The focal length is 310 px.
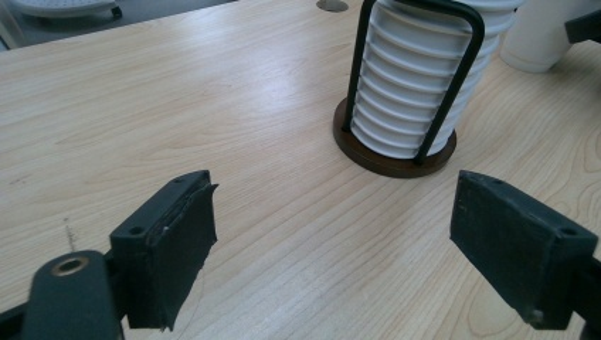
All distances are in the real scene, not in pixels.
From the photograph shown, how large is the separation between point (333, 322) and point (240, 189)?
0.111 meters

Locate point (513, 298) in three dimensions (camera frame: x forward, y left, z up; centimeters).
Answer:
(7.4, -5.2, -3.1)

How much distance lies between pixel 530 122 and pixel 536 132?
15 millimetres

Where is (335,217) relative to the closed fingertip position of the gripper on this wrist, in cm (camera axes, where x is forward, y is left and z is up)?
(10.4, -1.5, -2.6)

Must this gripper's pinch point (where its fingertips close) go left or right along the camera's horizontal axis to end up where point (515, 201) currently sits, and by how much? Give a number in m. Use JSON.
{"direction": "right", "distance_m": 0.043}

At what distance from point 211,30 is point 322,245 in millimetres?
321

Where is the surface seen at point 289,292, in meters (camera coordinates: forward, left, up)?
(0.182, 0.007, -0.072)

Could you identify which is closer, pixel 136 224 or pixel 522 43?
pixel 136 224

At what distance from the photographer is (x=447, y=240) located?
0.690 feet

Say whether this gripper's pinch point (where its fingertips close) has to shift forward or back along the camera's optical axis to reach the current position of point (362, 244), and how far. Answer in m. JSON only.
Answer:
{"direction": "forward", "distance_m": 0.092}

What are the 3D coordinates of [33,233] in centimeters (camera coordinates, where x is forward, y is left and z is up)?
(19.7, 17.3, -4.1)

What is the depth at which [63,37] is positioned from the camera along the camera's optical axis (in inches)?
56.81

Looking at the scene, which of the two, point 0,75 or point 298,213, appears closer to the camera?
point 298,213

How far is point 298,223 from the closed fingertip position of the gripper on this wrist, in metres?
0.105

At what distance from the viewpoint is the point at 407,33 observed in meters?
0.178

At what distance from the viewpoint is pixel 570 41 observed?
0.319m

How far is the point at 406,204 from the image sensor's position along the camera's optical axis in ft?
0.751

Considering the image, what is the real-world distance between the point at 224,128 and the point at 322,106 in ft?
0.313

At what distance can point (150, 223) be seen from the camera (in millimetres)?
67

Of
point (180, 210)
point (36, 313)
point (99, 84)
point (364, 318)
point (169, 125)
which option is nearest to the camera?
point (36, 313)

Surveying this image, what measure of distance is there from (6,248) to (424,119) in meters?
0.281

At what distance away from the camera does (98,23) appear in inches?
61.32

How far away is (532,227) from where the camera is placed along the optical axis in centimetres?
6.8

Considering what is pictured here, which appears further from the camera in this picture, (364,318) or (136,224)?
(364,318)

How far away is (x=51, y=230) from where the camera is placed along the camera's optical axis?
7.84 inches

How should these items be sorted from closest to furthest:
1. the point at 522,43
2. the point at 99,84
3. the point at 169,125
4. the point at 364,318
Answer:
the point at 364,318 → the point at 169,125 → the point at 99,84 → the point at 522,43

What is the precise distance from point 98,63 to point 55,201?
7.27 inches
